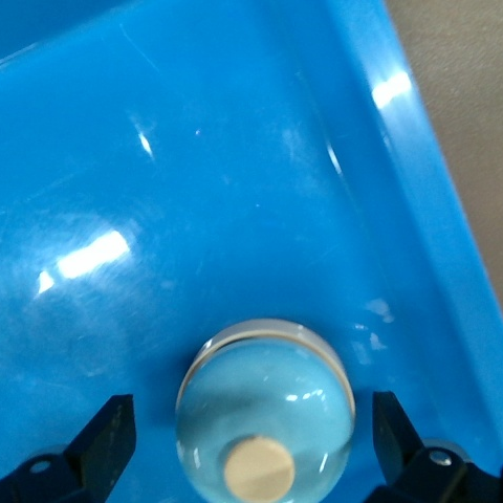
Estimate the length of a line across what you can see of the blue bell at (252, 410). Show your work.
Real size ≈ 6.1 cm
Opposite edges: (175, 410), (355, 410)
Size in the image = 355 - 175 = 180 px
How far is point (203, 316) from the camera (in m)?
0.15
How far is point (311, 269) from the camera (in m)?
0.15
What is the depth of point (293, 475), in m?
0.12
